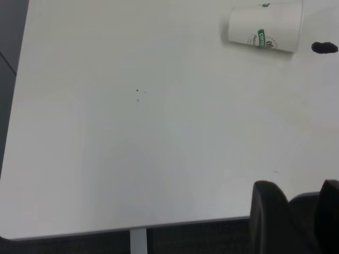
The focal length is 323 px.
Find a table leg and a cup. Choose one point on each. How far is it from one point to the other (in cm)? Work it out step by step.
Table leg: at (139, 241), depth ≈ 116.2 cm
Cup: at (265, 27), depth ≈ 55.0 cm
Gap in the image plane ≈ 63.1 cm
Depth gap = 116.2 - 55.0 = 61.2 cm
Total distance = sqrt(gap in the image plane^2 + depth gap^2) = sqrt(63.1^2 + 61.2^2) = 87.9 cm
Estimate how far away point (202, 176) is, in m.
0.49
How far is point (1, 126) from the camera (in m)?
1.06
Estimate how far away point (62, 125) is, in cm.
54.1
